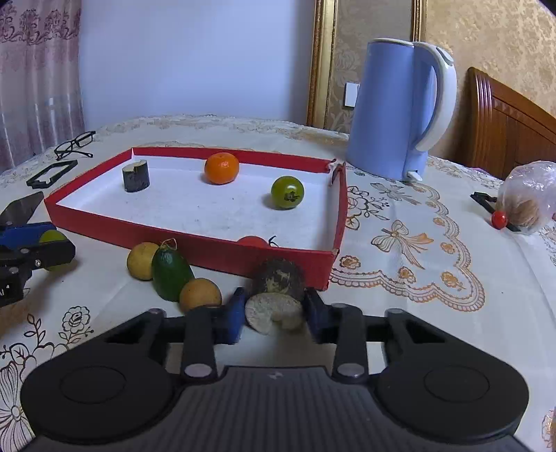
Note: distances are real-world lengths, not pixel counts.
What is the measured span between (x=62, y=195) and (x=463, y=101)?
124.5 cm

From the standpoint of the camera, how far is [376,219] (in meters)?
0.271

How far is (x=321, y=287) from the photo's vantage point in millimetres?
181

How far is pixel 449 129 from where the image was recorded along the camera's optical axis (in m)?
0.818

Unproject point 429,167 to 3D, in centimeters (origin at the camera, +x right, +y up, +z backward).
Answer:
(33.1, 14.0, -47.5)

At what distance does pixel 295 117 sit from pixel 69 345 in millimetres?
1038

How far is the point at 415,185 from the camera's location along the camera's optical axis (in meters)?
0.375

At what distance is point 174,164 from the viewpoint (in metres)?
0.355

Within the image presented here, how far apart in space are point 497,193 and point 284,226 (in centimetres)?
50.5

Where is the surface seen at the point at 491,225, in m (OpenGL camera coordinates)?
(0.322, 0.011, -0.286)

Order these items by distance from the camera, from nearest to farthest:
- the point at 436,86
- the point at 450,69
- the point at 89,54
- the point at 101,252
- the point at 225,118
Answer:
the point at 101,252 → the point at 450,69 → the point at 436,86 → the point at 225,118 → the point at 89,54

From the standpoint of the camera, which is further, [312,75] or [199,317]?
[312,75]

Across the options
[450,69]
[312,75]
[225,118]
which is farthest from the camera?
[312,75]

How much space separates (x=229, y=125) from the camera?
613 millimetres

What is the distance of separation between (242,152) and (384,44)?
0.930 ft

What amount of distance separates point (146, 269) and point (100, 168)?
23.3cm

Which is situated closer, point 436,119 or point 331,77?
point 436,119

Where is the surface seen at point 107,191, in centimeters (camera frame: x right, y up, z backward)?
(-23.0, 5.5, -29.9)

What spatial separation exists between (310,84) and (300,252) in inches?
33.46

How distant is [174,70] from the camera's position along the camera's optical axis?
915mm

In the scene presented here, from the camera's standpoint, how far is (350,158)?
428mm

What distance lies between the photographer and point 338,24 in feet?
2.230
